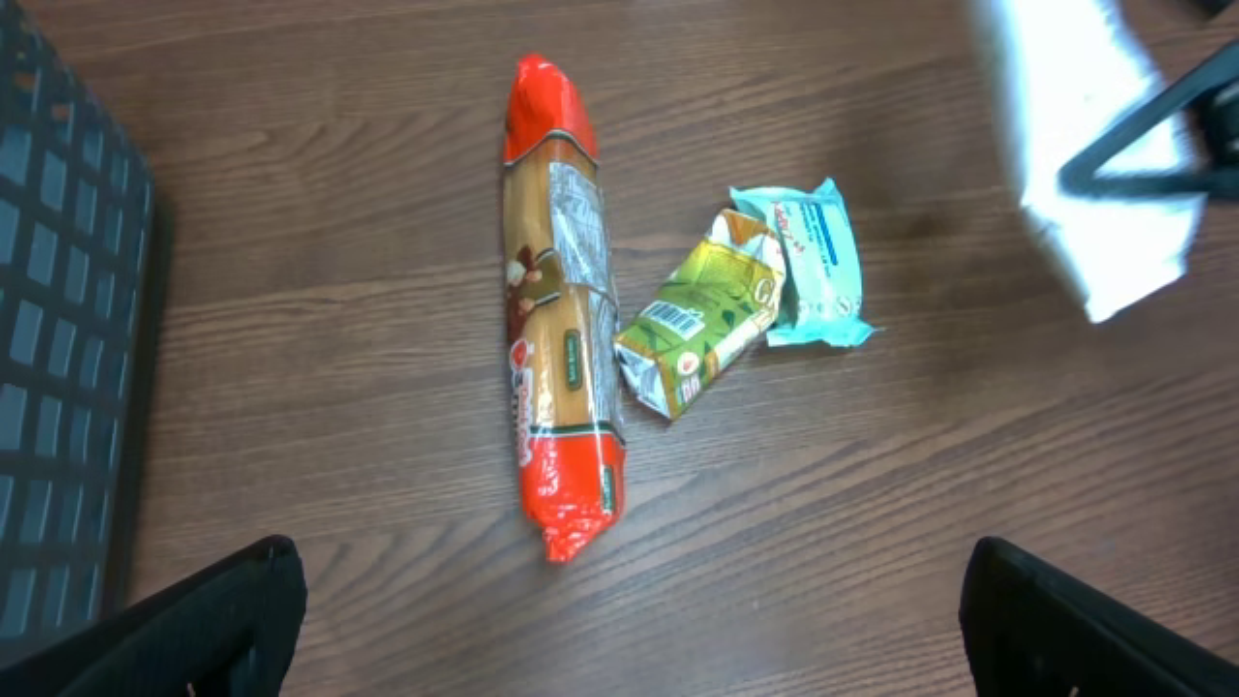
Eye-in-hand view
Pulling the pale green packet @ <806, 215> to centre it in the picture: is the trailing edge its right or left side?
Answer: right
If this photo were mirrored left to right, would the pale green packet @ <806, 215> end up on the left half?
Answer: yes
